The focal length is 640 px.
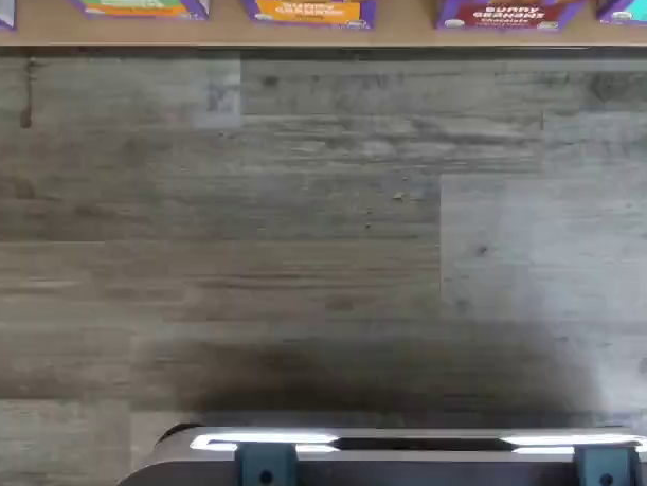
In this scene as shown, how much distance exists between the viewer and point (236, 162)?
0.801m

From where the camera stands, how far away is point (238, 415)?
0.798 meters

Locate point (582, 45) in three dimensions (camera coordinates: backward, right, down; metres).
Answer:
(-0.720, 0.291, -0.222)

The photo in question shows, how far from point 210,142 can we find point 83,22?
0.191 metres

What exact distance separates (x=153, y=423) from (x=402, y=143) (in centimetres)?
46.8

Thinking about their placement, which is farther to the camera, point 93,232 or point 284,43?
point 93,232

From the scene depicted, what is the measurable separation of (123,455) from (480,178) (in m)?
0.563

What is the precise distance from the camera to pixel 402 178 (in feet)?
2.598

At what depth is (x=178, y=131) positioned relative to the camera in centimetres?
80.4

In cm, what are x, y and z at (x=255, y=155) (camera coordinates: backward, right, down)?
(-80.0, -8.5, -11.0)

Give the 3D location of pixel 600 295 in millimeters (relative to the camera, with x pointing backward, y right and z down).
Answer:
(-781, 340, 65)

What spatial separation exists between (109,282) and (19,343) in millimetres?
137

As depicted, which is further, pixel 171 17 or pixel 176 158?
pixel 176 158

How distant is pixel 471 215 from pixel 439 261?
6.9cm

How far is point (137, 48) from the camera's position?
806 millimetres

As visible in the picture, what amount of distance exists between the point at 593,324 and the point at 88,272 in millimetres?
629

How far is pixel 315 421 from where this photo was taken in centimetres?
79.4

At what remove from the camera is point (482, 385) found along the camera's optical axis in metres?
0.787

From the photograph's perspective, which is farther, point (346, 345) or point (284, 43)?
point (346, 345)

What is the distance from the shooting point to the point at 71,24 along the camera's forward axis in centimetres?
73.9

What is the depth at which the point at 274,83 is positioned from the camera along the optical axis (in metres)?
0.800
